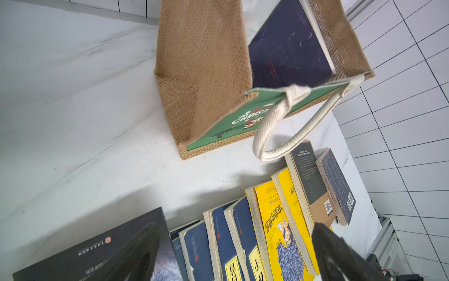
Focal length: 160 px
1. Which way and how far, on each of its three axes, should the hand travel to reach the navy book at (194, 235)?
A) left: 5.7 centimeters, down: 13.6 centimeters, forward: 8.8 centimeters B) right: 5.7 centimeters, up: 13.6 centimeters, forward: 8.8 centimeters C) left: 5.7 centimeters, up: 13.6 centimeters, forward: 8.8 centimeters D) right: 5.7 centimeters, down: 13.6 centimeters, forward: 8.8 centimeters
A)
